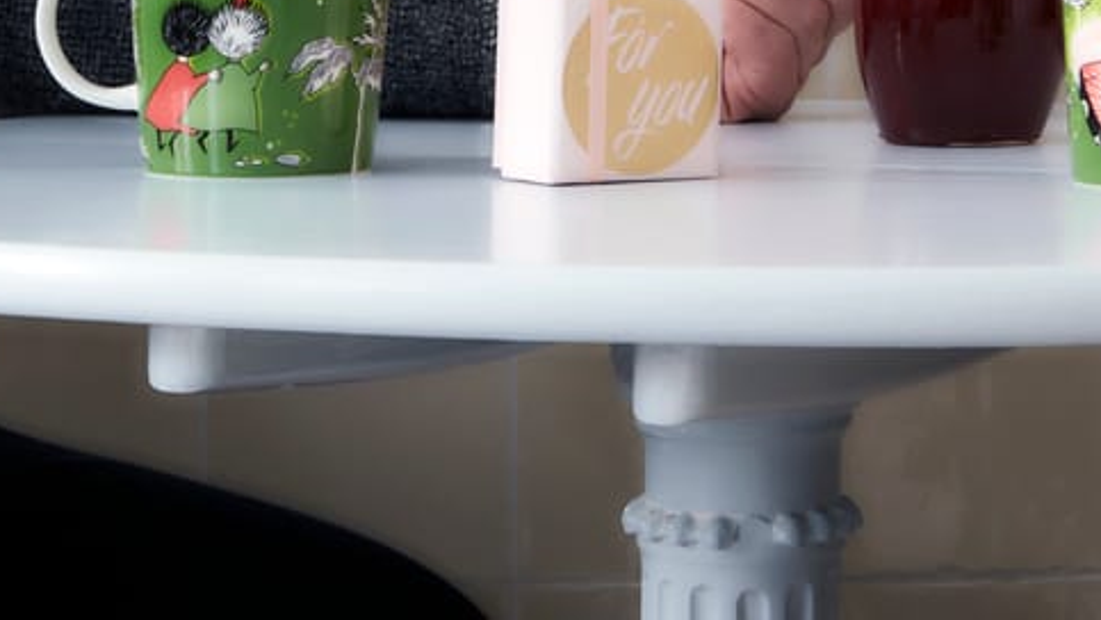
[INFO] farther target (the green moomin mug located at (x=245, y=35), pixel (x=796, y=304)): The green moomin mug located at (x=245, y=35)
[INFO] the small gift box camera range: 1102 millimetres
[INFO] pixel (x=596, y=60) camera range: 1100 millimetres
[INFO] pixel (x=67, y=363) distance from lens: 1772 millimetres
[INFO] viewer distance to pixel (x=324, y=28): 1106 millimetres
